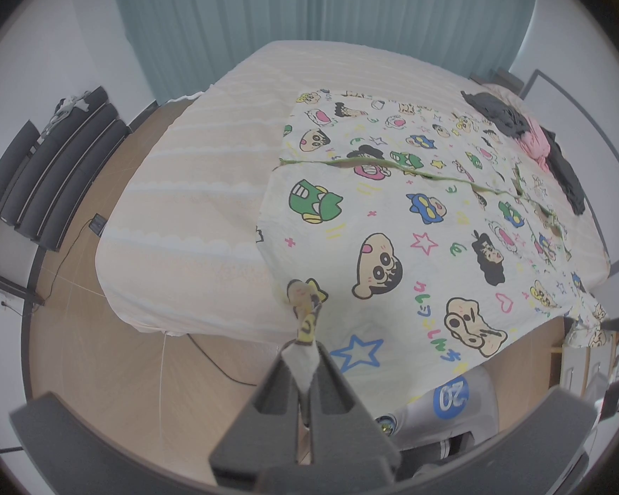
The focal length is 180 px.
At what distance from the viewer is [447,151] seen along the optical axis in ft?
0.771

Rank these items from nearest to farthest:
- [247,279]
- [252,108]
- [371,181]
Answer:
1. [247,279]
2. [371,181]
3. [252,108]

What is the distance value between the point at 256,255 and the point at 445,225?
0.633ft

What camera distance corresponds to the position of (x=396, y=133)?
0.246 m

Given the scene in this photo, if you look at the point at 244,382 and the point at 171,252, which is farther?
the point at 244,382

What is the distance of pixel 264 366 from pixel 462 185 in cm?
62.7

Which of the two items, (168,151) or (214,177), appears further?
(168,151)

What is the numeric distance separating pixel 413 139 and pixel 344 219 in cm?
21.7

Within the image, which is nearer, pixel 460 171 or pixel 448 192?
pixel 448 192

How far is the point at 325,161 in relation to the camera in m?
0.200

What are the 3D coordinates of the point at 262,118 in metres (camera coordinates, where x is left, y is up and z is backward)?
(0.077, 0.218, -0.264)

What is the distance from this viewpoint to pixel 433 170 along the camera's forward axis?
21.2 centimetres

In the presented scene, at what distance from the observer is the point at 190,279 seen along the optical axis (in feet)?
0.494

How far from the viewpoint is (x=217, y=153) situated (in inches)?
8.86

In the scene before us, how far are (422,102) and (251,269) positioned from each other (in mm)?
525

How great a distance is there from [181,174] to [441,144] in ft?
1.335

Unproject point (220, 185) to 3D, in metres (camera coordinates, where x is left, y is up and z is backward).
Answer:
(0.106, 0.074, -0.197)

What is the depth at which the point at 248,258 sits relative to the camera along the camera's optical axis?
15.9 centimetres

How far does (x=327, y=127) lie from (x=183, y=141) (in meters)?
0.240

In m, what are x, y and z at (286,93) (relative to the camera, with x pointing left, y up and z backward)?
(0.045, 0.323, -0.310)

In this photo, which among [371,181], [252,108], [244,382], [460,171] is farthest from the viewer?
[244,382]

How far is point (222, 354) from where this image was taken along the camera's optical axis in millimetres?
482

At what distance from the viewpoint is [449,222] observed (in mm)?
171
